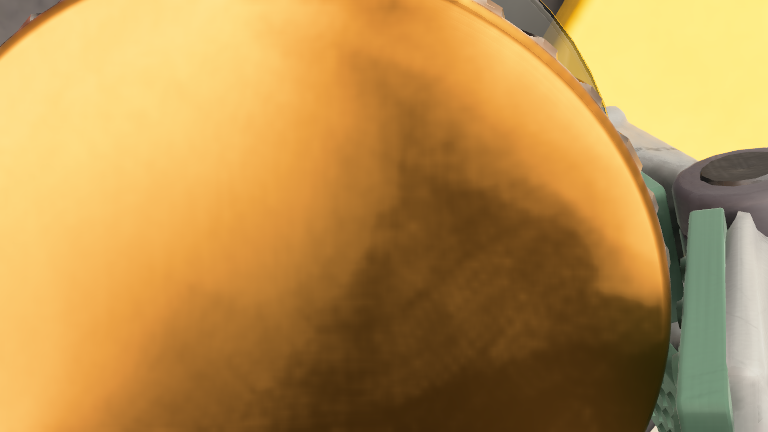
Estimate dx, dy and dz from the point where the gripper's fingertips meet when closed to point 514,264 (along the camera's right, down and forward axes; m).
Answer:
(0.009, -0.016, -0.072)

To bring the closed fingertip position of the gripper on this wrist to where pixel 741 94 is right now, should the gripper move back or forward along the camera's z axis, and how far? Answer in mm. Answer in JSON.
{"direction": "forward", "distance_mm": 255}

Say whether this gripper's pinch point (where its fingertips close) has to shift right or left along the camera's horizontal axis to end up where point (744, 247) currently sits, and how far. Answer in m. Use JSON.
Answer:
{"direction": "right", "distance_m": 0.034}

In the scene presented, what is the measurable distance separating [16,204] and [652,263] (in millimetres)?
52

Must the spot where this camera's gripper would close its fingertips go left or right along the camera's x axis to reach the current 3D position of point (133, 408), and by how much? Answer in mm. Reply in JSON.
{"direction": "left", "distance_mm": 25}

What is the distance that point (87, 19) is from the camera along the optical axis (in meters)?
0.049

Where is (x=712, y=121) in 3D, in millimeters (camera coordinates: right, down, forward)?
(191, -55, 388)

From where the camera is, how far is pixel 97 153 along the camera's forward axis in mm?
52

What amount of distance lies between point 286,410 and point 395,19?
35 mm

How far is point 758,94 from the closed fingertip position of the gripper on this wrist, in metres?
0.344

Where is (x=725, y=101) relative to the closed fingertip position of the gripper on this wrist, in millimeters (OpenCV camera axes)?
(195, -86, 256)

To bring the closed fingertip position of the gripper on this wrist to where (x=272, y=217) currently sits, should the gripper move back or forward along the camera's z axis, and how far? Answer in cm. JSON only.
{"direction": "back", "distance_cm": 7.4}

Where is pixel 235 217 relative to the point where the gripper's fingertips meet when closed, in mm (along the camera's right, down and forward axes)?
(-14, -20, -74)

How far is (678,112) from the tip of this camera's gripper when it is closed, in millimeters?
319

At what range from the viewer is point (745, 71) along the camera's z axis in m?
0.378

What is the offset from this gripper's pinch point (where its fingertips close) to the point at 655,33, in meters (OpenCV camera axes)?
(0.149, -0.122, 0.244)

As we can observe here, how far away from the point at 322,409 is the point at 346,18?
34 millimetres

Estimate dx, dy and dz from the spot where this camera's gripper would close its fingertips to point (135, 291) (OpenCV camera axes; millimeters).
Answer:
(-23, -14, -71)

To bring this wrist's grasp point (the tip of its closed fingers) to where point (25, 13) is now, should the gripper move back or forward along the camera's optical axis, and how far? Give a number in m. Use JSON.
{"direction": "forward", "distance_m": 0.288}

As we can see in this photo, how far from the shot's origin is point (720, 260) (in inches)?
2.54
